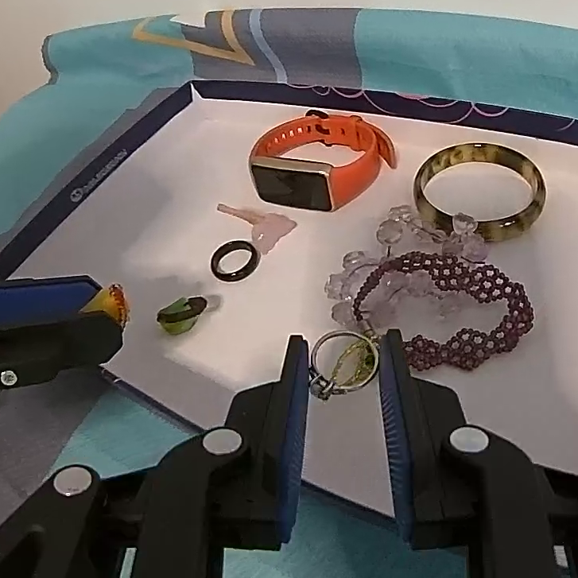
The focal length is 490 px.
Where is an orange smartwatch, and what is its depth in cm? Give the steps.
Location: (282, 180)
Edge pixels: (257, 192), (381, 130)
Span in the image = sqrt((381 - 257)^2 + (192 - 130)^2) = 139 px
Real span: about 6.9 cm
Distance = focal length * real span / span in the image = 490 * 6.9 / 139 = 24.3 cm
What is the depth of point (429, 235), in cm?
19.7
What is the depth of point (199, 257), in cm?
22.4
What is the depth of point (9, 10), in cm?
53.3
